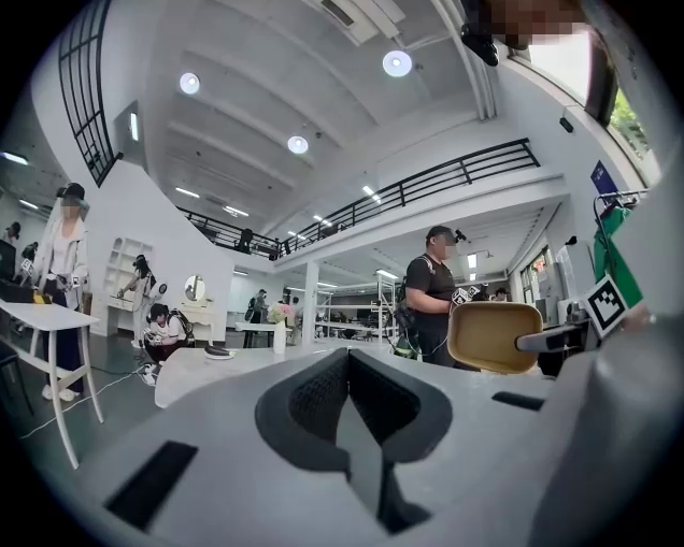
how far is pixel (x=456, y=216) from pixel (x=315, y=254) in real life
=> approximately 3.19 m
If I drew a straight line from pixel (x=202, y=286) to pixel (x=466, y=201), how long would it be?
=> approximately 5.14 m
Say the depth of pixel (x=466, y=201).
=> approximately 1.95 m
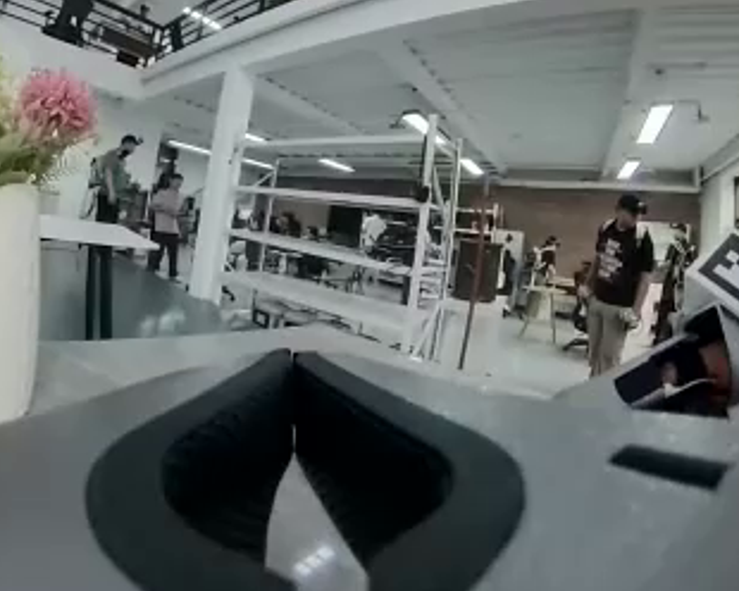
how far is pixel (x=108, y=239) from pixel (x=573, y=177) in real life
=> approximately 6.80 m
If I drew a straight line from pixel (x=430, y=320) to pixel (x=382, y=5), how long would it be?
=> approximately 2.21 m
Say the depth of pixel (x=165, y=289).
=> approximately 3.28 m
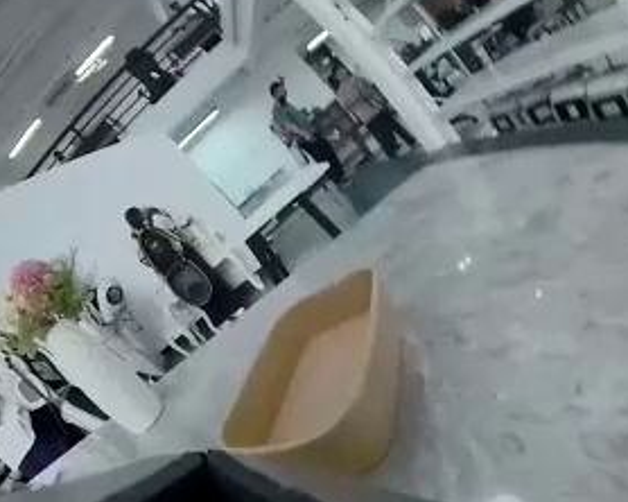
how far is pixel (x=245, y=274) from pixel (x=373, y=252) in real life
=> approximately 3.08 m
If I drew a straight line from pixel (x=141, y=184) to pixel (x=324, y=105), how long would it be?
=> approximately 3.57 m
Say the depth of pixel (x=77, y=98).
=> approximately 6.36 m
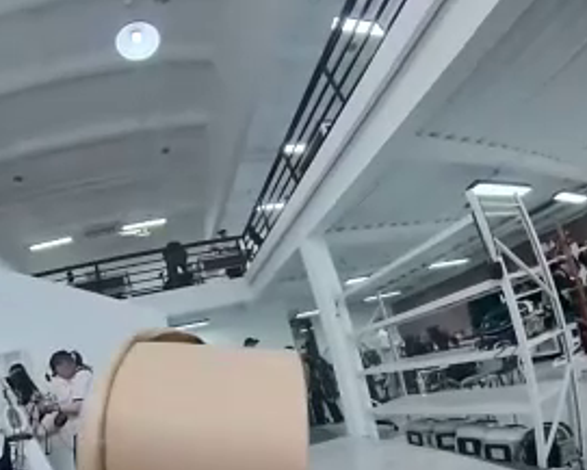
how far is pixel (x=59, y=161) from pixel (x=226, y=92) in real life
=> approximately 3.48 m
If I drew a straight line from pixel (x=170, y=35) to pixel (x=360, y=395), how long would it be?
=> approximately 5.66 m
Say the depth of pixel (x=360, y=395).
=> approximately 3.14 m
